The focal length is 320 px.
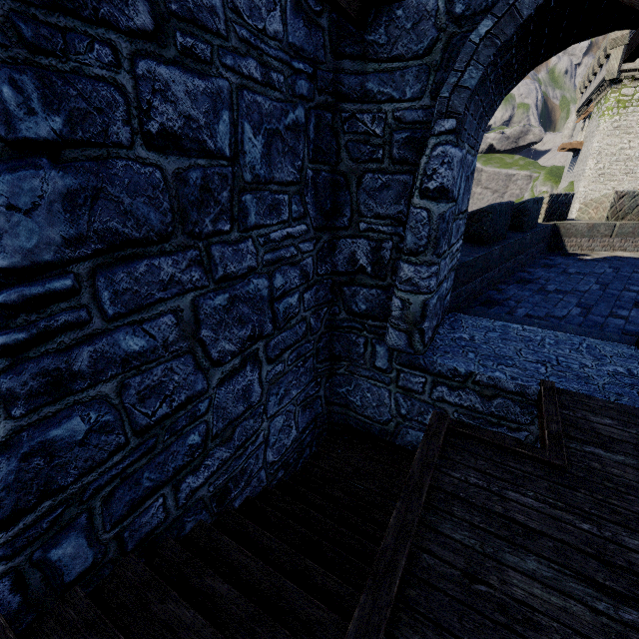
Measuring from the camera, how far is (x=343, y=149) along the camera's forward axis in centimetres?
417

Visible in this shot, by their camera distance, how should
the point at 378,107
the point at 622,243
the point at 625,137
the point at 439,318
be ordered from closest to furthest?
the point at 378,107 → the point at 439,318 → the point at 622,243 → the point at 625,137

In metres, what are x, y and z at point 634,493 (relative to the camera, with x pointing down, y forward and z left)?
(1.46, 2.68, -2.64)

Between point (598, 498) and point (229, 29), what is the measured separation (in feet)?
16.1

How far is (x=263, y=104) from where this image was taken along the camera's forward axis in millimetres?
3096

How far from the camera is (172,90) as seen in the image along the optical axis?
7.59 feet

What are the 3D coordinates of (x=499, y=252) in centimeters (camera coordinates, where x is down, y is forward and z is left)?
(-156, 739, -417)

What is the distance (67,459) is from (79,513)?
492 mm

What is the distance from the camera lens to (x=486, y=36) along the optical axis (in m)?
3.09

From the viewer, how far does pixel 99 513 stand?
8.23ft

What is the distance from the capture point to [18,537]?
2.06 meters

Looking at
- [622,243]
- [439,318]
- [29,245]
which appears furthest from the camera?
[622,243]

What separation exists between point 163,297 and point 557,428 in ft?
13.2

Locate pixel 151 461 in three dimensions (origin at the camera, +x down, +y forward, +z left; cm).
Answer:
(126, 283, 149)

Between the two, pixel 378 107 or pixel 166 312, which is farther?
pixel 378 107

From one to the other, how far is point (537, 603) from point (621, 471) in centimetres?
168

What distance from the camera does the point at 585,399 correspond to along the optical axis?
3.81 m

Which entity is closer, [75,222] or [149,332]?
[75,222]

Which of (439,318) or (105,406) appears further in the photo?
(439,318)

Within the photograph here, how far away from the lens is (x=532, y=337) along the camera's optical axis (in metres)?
5.28

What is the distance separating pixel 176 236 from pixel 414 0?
11.5ft

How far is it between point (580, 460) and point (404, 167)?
362 centimetres

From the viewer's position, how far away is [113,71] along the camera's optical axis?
1.98 meters
